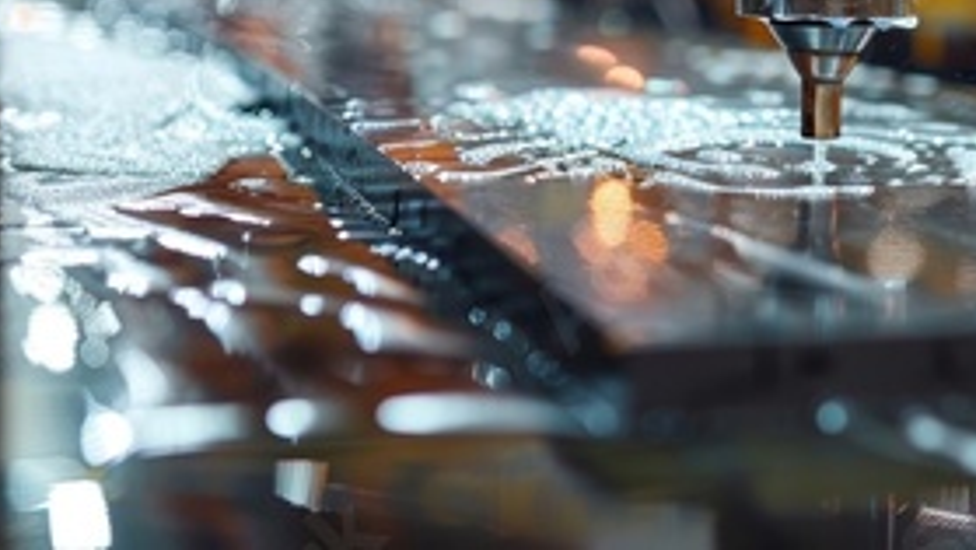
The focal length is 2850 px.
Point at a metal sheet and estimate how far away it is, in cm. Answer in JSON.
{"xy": [865, 232], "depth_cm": 106.3}
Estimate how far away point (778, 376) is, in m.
0.90
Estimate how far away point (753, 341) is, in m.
0.90
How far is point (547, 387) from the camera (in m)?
0.93
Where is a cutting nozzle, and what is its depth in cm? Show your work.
Location: (823, 68)
Opposite edges: (820, 138), (823, 22)
Size in pixels = sqrt((823 - 820)^2 + (138 - 22)^2) = 116 px
Physical size: about 4.9 cm
Depth = focal length * physical size / size in pixels = 2850 * 4.9 / 116 = 120.4 cm
